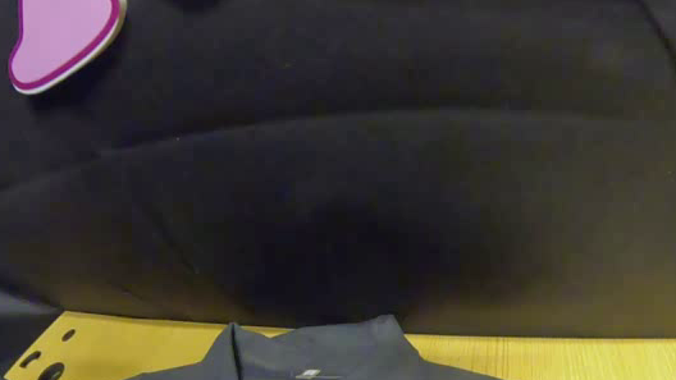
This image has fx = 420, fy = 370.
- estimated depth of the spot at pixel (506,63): 17 cm
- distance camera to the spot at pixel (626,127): 16 cm
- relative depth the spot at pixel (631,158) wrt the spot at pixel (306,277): -13 cm
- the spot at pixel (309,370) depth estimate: 31 cm
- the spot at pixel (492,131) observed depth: 19 cm
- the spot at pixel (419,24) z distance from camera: 17 cm
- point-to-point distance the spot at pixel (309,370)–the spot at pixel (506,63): 30 cm
